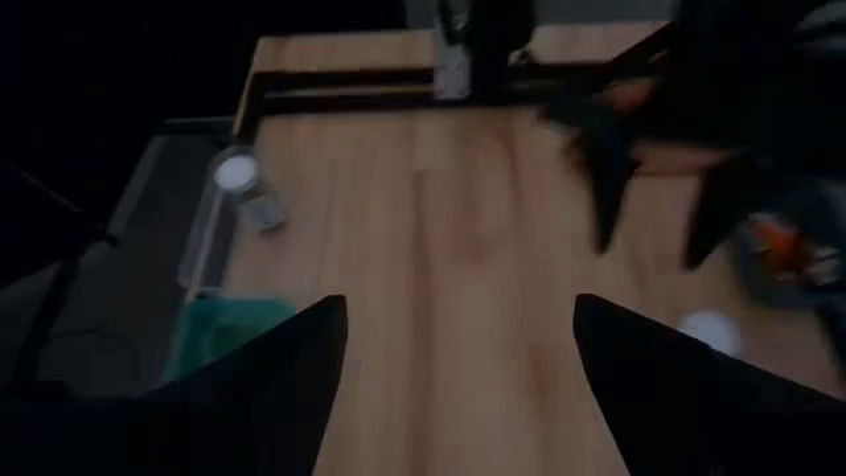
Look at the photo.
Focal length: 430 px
The true width of the lid at (235, 173) is 4.8 cm.
